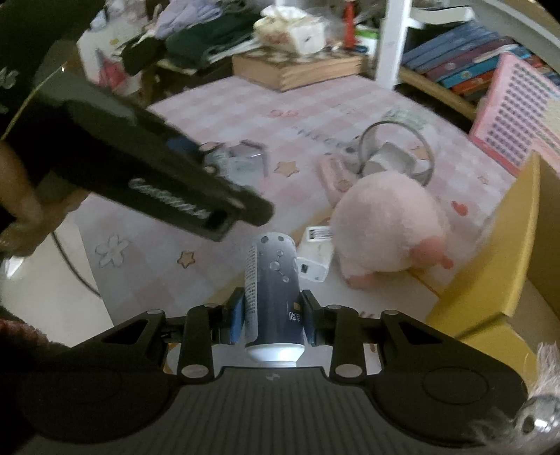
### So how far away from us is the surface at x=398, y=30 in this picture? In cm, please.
About 35.0 cm.

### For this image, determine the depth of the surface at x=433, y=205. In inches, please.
About 6.0 in.

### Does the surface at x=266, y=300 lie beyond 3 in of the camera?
Yes.

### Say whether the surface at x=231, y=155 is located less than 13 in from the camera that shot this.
Yes.

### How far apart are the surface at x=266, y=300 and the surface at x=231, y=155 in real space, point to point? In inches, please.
About 3.7 in.

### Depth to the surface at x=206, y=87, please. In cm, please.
About 42.3 cm.

